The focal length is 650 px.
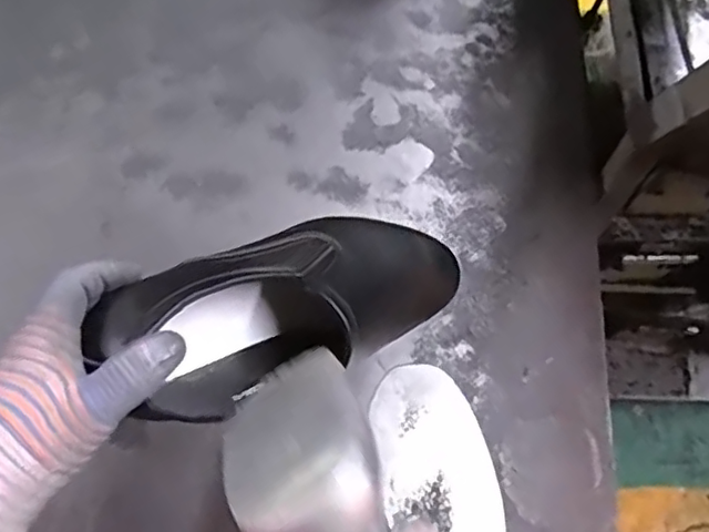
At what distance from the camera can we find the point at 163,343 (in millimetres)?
312

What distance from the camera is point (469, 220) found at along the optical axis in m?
0.66

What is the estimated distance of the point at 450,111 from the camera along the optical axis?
710 millimetres

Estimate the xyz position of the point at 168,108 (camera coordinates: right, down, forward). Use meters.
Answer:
(-0.203, -0.173, 0.709)

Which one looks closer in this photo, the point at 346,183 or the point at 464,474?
the point at 464,474

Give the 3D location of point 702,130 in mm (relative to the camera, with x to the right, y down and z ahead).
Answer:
(282, -110, 524)

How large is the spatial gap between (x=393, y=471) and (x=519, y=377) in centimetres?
24.6

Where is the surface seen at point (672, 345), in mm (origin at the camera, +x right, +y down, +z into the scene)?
(565, 140, 1147)

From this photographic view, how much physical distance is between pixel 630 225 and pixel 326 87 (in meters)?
0.41

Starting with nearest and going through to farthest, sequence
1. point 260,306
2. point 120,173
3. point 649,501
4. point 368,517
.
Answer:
point 368,517 < point 260,306 < point 120,173 < point 649,501

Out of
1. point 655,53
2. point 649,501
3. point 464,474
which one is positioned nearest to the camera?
point 464,474

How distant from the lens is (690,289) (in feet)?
3.03

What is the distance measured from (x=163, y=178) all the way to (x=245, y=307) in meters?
0.30

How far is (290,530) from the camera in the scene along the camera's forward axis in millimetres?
264

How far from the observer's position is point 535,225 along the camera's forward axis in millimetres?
653

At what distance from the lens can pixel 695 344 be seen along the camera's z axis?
1.12 m

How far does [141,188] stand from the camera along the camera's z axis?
2.249 feet

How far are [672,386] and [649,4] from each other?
79.3cm

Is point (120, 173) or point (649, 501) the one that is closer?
point (120, 173)

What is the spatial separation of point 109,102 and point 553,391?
0.55m

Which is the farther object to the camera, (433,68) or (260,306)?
(433,68)

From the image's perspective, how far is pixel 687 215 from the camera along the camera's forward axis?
30.71 inches

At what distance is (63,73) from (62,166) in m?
0.11
